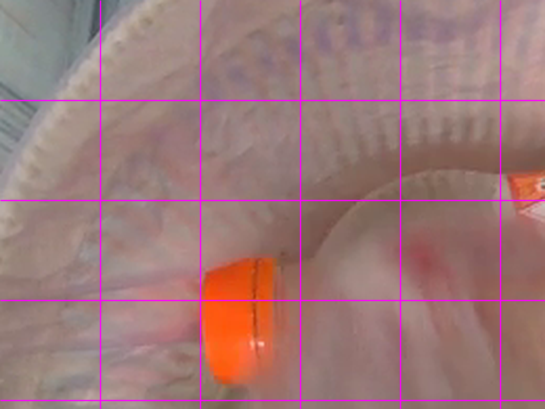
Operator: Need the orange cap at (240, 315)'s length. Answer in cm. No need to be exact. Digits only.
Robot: 3
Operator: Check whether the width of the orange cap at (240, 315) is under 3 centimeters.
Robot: Yes
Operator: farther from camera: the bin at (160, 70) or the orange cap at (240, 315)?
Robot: orange cap
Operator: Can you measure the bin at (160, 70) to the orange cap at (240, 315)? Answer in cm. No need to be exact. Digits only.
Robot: 7
